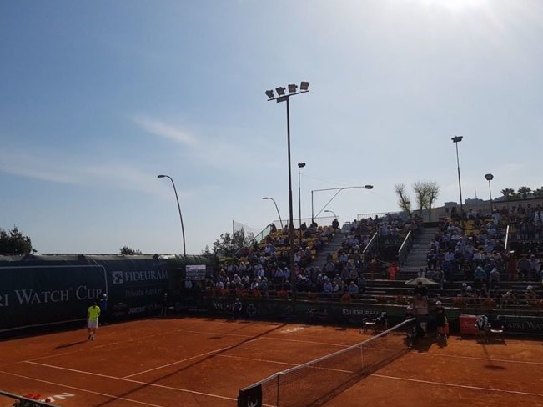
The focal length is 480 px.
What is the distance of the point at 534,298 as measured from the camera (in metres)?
21.1

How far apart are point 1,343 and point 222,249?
38.9 metres

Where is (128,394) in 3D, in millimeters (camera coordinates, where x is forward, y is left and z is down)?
(12598, 3758, 5024)

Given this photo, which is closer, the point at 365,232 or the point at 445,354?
the point at 445,354

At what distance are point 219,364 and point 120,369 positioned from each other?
3217 millimetres

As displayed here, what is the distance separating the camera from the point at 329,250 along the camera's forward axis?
1467 inches

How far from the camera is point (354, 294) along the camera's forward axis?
84.9 ft

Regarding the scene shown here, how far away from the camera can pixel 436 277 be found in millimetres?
26443

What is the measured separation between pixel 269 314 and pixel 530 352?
48.2 ft

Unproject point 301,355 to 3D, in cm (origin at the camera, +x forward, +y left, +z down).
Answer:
(1727, -108, 547)

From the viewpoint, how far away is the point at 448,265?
27.0m

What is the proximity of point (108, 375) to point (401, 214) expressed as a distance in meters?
37.3

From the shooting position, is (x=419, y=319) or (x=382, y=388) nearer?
(x=382, y=388)

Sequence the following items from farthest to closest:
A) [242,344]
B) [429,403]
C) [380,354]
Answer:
[242,344] → [380,354] → [429,403]

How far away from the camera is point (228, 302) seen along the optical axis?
30118 mm

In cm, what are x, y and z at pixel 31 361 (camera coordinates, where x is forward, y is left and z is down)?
(1708, 860, 566)

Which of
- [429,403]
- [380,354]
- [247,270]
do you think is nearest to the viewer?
[429,403]

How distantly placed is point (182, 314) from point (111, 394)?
19.4 metres

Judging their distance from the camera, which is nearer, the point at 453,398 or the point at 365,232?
the point at 453,398

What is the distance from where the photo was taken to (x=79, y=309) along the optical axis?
1051 inches

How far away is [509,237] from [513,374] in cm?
1822

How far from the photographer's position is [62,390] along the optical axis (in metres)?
13.0

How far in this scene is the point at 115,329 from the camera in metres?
25.3
